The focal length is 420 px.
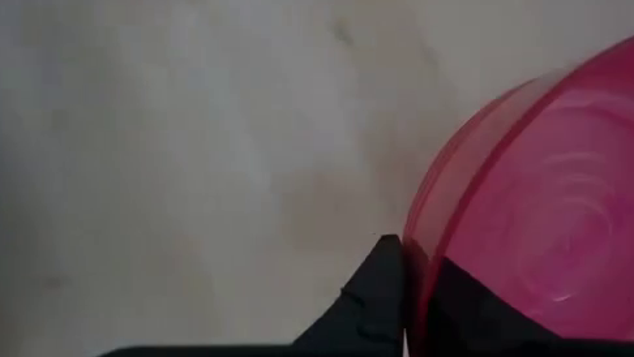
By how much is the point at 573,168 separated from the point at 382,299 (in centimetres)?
8.6

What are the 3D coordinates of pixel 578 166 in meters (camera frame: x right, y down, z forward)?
(0.078, -0.004, 0.120)

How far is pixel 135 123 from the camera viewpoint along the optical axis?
0.654ft

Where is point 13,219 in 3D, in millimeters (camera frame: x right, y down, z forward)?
(-141, 19, 212)

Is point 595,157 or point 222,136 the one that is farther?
point 222,136

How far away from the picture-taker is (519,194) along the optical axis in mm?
121

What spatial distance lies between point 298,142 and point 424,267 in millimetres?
115

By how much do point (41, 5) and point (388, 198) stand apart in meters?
0.179

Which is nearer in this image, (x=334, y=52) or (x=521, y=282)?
(x=521, y=282)

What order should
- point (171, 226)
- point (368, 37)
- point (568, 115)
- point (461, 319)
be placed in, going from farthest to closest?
point (171, 226), point (368, 37), point (568, 115), point (461, 319)

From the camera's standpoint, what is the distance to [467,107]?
0.174 m

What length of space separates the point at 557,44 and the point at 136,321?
22.3 centimetres

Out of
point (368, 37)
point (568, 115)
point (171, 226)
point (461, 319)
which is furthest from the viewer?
point (171, 226)

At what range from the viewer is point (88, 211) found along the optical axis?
0.675ft

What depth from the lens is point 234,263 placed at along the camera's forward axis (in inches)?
7.69

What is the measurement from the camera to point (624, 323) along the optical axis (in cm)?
13.0

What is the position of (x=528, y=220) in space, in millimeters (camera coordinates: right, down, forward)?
(65, 13, 123)

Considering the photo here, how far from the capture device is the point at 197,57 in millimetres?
193

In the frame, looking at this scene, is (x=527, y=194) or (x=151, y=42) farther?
(x=151, y=42)

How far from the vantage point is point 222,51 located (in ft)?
0.625

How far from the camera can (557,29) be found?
16.5 centimetres

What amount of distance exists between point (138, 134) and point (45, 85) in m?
0.050

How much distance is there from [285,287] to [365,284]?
0.406 feet
